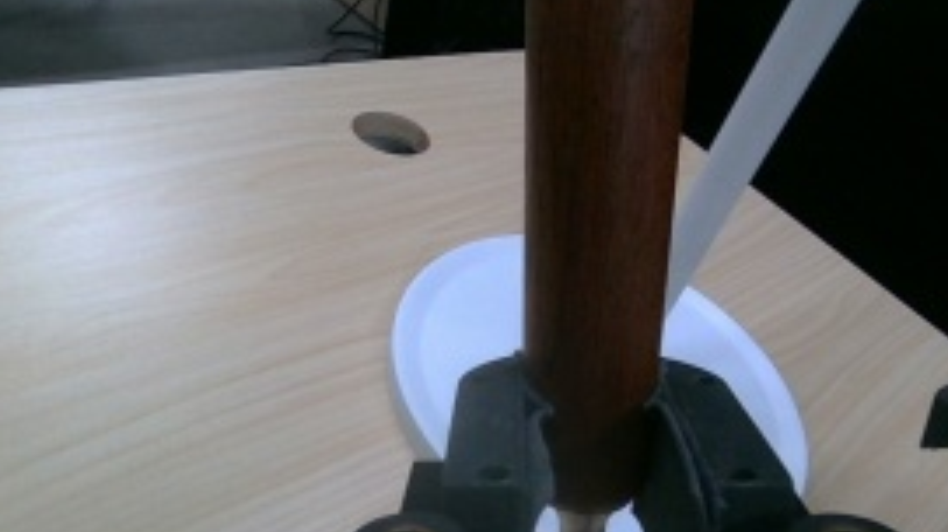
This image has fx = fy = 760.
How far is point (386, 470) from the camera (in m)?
0.301
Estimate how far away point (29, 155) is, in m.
0.364
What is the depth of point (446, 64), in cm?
56.1
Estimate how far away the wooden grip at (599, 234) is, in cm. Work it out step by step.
Actual size ≈ 1.7 cm
Edges: (526, 234), (669, 234)
Apparent size = 669 - 526 = 143 px
Depth = focal length * actual size / apparent size = 760 * 1.7 / 143 = 9.0 cm
